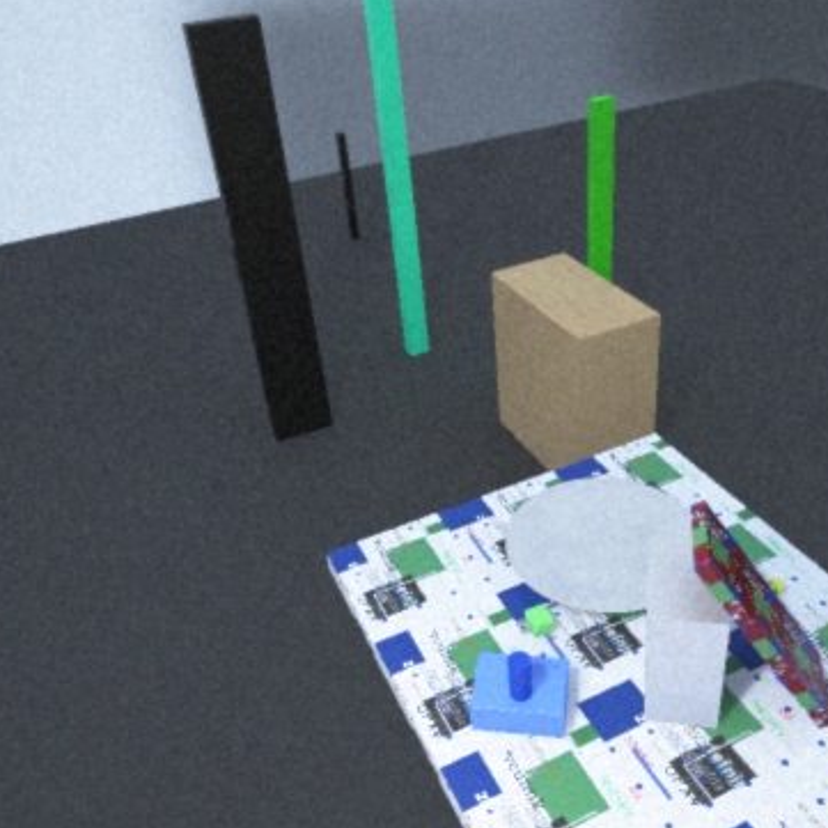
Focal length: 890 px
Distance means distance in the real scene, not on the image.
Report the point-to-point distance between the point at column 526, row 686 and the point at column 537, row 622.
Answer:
around 0.124 m
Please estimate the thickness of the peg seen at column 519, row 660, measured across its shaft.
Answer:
around 0.024 m
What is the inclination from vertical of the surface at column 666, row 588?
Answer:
around 90°
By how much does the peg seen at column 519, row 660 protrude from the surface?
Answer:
around 0.048 m
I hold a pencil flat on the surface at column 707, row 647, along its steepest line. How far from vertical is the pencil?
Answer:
around 0°
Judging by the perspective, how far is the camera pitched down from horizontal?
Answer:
around 33°
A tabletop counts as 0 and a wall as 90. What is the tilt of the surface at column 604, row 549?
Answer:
around 0°
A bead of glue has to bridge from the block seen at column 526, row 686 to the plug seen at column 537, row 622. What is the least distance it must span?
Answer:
around 0.054 m
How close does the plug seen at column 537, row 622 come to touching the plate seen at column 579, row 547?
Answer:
around 0.011 m
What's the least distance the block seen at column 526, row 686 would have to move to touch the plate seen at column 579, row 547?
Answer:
around 0.088 m
